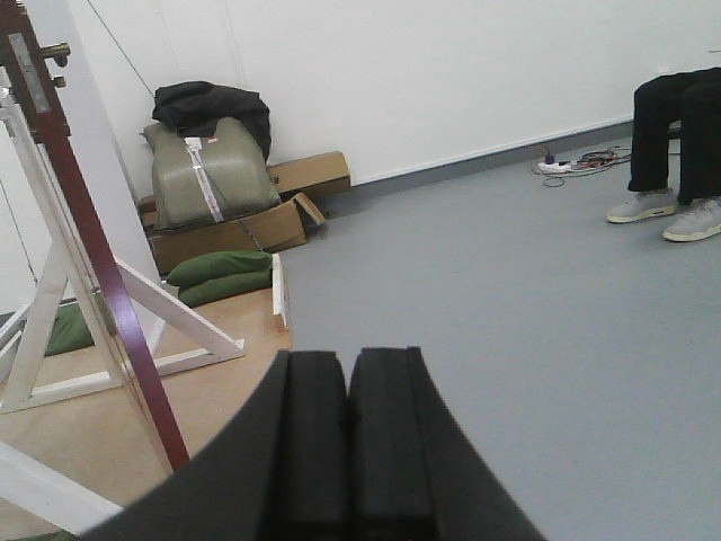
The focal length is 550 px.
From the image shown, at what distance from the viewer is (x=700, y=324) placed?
1674mm

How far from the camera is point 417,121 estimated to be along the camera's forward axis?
3450mm

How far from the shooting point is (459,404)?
1556 millimetres

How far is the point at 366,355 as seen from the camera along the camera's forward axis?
0.398 feet

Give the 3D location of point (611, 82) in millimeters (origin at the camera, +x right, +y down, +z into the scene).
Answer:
(1662, -1029, 3540)

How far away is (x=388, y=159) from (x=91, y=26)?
71.65 inches

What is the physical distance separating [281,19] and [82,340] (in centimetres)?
197.2

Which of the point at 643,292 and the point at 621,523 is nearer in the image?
the point at 621,523

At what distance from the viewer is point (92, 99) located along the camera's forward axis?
2217mm

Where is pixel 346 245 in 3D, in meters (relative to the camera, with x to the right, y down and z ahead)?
(-0.006, -0.003, 2.890)

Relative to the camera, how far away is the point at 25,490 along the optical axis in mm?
1010

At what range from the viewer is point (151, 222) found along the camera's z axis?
10.247 feet

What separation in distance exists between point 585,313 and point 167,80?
2.515 meters

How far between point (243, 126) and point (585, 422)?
232.2 cm

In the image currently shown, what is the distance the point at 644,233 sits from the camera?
90.84 inches

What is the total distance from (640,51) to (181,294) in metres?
3.097

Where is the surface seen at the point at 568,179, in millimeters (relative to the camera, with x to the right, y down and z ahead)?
(1235, -370, 3131)

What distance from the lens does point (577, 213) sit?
2663 millimetres

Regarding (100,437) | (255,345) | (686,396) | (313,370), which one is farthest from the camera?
(255,345)

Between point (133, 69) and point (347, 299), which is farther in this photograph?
point (133, 69)

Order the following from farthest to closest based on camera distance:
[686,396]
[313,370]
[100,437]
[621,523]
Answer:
[100,437] > [686,396] > [621,523] > [313,370]

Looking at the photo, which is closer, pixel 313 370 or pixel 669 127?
pixel 313 370

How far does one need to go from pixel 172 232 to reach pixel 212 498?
2936mm
